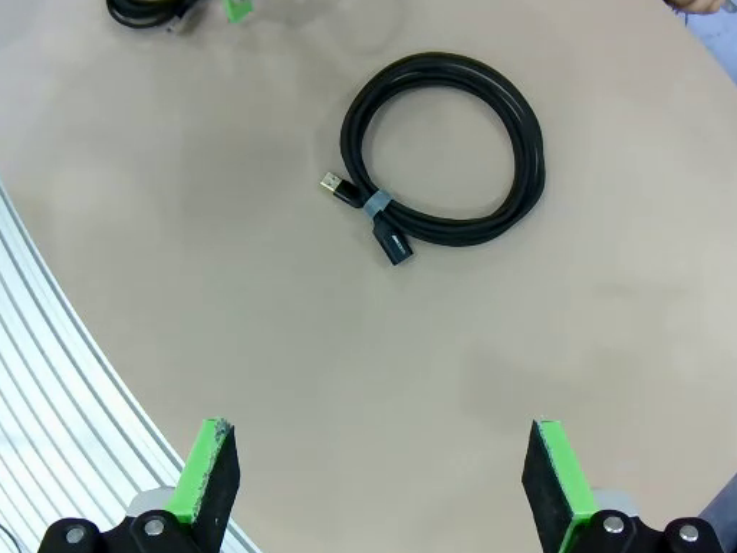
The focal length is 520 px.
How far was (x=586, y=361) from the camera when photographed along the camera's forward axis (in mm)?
369

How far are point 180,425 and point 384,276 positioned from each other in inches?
7.55

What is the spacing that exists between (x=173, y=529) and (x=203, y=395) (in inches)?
11.73

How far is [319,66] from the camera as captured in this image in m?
0.394

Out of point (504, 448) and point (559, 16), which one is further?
point (559, 16)

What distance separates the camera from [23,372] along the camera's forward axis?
1.698 ft

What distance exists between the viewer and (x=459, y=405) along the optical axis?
36.7 cm

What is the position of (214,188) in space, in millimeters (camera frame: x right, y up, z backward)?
(-118, 68, -385)

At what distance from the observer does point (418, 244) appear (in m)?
0.378

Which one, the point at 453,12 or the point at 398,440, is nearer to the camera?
the point at 398,440

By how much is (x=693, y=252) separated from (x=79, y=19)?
59.3 centimetres

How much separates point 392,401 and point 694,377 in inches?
9.93

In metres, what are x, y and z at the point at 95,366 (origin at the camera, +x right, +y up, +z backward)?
(-0.303, -0.098, -0.517)

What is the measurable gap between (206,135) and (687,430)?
459 millimetres

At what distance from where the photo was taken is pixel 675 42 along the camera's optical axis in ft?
1.297

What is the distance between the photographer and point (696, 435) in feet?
1.185

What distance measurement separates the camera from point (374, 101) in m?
0.376

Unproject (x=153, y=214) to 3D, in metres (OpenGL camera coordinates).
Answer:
(-0.169, 0.050, -0.384)

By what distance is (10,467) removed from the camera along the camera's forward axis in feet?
1.660

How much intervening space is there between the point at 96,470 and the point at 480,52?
0.577m
